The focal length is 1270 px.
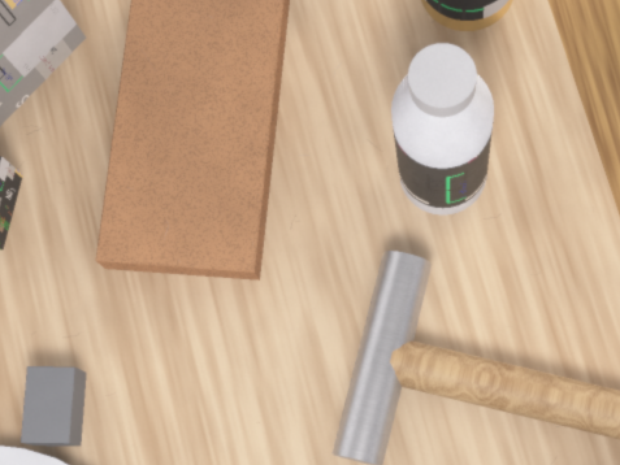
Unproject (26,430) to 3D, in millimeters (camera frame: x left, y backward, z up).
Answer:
(146, -668, -103)

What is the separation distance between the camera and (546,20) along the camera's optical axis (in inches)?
28.19

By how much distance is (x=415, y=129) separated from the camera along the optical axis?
584mm

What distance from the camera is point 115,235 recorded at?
689 mm

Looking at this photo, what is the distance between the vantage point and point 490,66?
2.339 feet

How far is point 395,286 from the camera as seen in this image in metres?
0.662

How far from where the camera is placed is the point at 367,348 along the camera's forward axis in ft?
2.159

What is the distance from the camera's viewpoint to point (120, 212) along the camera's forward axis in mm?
691

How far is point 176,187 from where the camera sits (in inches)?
27.22

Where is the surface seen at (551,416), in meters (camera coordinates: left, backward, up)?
(-0.124, -0.643, -0.094)

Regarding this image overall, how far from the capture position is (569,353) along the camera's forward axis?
670 millimetres
